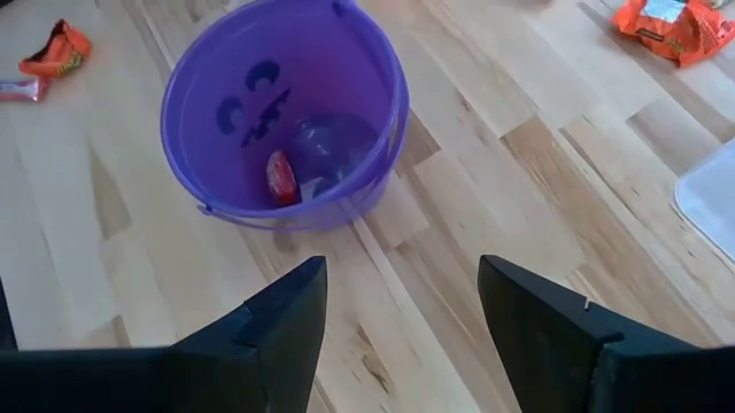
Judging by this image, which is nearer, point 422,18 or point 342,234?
point 342,234

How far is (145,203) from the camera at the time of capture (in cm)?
34.3

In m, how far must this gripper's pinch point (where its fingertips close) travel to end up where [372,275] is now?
0.190

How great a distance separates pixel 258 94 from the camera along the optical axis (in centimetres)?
29.2

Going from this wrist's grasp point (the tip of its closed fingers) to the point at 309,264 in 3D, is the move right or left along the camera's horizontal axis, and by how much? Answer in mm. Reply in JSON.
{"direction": "left", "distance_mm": 28}

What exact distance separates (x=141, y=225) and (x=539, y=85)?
1.223ft

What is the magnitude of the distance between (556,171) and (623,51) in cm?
12.6

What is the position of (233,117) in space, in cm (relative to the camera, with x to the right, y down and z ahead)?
(-10.8, -6.9, 28.3)

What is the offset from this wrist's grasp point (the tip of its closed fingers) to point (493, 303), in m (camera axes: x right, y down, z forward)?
(0.020, 0.006, -0.012)

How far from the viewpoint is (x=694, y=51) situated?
294 mm

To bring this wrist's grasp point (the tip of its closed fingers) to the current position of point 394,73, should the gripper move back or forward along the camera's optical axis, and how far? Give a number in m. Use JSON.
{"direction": "forward", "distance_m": 0.100}

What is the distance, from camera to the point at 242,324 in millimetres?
65

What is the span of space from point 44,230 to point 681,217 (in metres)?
0.546

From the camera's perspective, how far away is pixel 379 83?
0.248 metres

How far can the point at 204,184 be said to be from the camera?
22.2 cm

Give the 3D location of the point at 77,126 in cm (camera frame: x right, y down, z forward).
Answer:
(-30.6, -8.4, 37.9)

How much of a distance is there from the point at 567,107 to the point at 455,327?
0.203m

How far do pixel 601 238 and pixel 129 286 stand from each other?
389mm

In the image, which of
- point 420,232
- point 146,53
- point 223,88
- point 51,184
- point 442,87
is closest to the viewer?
point 223,88

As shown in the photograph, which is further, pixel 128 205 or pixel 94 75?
pixel 94 75

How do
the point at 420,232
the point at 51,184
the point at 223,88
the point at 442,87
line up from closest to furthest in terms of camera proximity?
the point at 223,88 < the point at 420,232 < the point at 442,87 < the point at 51,184

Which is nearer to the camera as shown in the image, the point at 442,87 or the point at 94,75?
the point at 442,87

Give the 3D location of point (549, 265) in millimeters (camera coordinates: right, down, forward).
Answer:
(129, 43, 279)

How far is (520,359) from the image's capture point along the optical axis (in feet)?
0.275

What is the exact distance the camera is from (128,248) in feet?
1.092

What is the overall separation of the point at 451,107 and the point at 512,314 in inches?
10.49

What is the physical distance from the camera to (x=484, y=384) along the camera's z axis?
0.865ft
